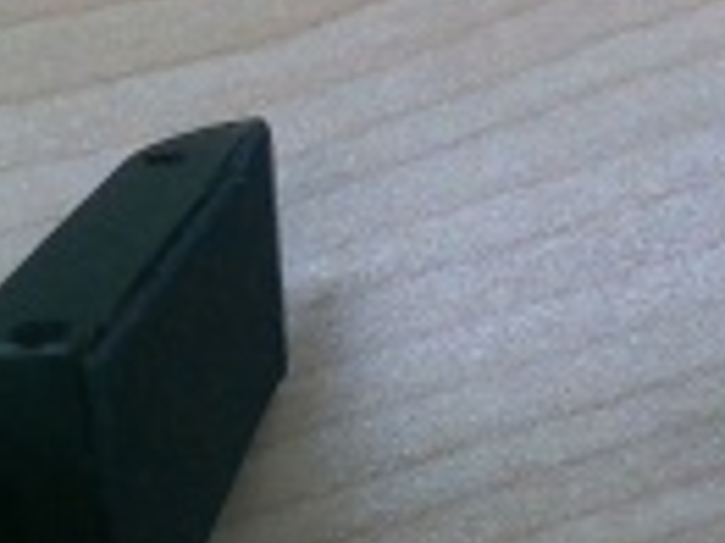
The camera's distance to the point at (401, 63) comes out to 12.4cm.
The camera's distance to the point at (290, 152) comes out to 12.2cm.
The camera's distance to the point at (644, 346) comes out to 11.0cm.
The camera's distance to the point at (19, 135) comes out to 12.7cm.
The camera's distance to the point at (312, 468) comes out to 11.0cm.
